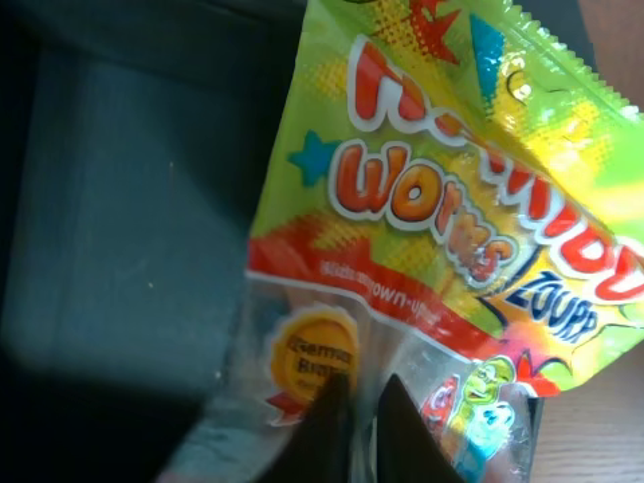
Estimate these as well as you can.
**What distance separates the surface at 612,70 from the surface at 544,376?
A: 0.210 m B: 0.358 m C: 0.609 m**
A

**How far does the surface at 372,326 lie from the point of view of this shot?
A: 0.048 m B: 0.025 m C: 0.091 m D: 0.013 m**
C

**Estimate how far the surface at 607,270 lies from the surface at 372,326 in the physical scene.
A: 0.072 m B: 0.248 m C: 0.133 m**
A

